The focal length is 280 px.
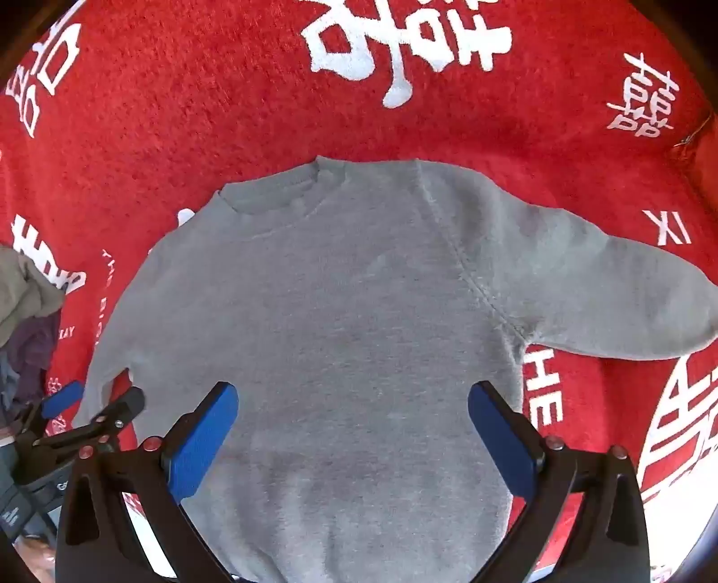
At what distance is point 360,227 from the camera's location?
9.71 inches

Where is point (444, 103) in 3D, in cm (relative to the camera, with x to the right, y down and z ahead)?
(8.4, -18.2, 19.2)

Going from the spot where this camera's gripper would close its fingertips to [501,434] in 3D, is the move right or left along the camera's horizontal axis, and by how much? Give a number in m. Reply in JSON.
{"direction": "right", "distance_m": 0.050}

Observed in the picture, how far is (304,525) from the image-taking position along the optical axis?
18.3 centimetres

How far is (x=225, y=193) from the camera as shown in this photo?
288 mm

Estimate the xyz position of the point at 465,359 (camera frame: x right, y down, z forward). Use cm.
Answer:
(8.7, 4.4, 19.4)

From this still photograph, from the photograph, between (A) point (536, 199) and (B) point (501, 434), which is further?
(A) point (536, 199)

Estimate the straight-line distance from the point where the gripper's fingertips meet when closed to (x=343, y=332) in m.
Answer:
0.10

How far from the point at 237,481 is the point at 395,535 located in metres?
0.15

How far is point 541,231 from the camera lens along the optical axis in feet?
0.68

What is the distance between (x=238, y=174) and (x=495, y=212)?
0.902 ft

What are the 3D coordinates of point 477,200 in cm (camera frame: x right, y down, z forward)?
(11.7, -9.5, 22.3)

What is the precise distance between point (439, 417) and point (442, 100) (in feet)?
0.88

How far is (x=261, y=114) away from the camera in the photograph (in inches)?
7.92

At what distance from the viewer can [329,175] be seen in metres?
0.27

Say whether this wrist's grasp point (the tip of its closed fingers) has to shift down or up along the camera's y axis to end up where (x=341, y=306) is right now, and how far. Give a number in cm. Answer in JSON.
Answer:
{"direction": "up", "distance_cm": 3.4}

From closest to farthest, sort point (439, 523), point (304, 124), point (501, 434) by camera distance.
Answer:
1. point (501, 434)
2. point (439, 523)
3. point (304, 124)

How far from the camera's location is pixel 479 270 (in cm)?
21.0

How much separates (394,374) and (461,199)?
0.17 meters

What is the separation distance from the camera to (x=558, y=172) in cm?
21.4

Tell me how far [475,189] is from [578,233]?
0.12 metres

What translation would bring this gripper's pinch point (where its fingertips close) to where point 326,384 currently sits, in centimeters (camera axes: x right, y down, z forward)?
(-2.1, 2.9, 8.4)

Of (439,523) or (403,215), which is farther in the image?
(403,215)

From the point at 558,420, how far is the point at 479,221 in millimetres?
191

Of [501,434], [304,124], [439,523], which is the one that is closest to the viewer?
[501,434]

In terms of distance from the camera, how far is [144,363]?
0.866 feet

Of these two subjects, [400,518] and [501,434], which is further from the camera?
[400,518]
